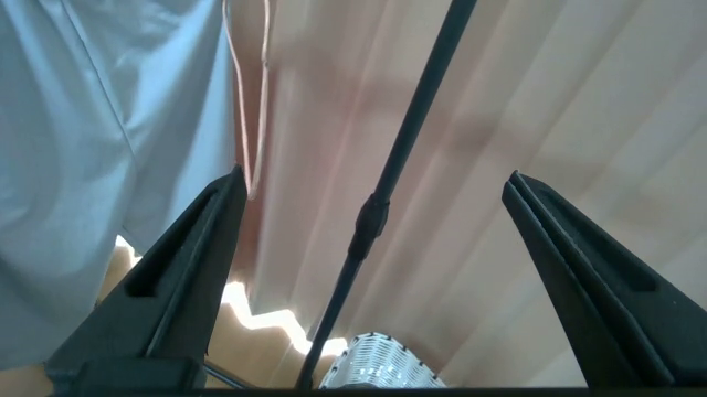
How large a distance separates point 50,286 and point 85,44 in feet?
1.364

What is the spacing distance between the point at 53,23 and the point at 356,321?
86.0cm

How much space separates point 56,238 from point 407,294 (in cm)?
68.5

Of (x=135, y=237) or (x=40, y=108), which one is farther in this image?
(x=135, y=237)

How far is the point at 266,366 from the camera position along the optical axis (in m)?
0.987

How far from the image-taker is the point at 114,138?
51.7 centimetres

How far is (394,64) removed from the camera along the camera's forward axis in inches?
22.38

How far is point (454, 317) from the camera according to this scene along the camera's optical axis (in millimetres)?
834

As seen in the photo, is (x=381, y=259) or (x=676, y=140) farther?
(x=381, y=259)

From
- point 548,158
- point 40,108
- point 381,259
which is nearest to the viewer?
point 40,108

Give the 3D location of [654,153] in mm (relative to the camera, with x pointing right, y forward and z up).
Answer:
(442, 521, 75)

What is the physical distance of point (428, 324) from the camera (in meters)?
0.877

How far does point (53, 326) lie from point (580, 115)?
0.977 metres

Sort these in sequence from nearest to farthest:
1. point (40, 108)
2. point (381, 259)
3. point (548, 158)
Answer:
1. point (40, 108)
2. point (548, 158)
3. point (381, 259)

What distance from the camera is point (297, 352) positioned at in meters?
1.045

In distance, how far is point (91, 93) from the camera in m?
0.470

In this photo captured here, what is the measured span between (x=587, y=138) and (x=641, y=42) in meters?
0.139

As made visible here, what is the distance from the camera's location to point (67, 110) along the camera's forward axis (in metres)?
0.465

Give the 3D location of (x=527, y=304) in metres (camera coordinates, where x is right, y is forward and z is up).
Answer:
(0.363, 0.748, -0.214)

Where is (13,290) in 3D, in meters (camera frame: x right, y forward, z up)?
(-0.559, 0.566, -0.141)

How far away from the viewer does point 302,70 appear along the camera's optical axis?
24.64 inches

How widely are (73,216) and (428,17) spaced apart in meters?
0.627
